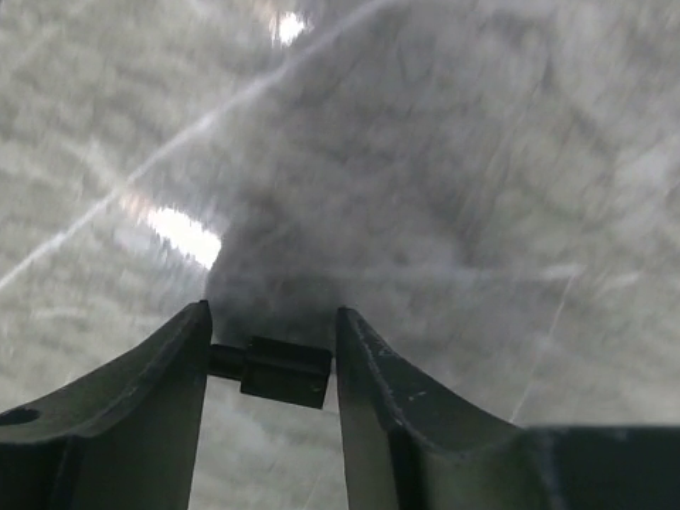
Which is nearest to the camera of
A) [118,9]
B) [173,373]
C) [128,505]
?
[128,505]

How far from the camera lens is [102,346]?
6.21 inches

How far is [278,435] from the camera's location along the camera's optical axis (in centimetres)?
16.6

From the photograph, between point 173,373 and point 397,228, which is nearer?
point 173,373

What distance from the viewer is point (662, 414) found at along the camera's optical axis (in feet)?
0.53

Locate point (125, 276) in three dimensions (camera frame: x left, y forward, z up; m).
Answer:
(0.060, 0.151, -0.006)

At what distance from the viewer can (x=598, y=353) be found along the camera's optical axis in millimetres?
155

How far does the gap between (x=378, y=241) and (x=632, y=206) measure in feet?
0.21

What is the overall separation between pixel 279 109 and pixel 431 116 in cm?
3.7

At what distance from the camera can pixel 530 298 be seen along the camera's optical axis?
0.15m

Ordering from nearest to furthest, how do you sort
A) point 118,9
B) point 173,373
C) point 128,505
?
point 128,505, point 173,373, point 118,9

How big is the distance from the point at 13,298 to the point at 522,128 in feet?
0.48

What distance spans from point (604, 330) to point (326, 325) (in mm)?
74

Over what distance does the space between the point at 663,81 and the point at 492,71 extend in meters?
0.04

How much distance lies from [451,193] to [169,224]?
7.4 cm

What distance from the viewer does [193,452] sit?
0.395 ft

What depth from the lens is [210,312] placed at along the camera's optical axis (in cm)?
14.9

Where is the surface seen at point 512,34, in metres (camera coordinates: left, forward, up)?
(-0.039, 0.130, 0.051)

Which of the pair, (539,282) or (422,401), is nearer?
(422,401)

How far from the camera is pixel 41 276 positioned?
0.15 meters

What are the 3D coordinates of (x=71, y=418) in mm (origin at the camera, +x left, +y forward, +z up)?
(36, 71, -22)

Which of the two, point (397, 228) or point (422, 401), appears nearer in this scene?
point (422, 401)

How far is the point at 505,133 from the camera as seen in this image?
0.14 metres
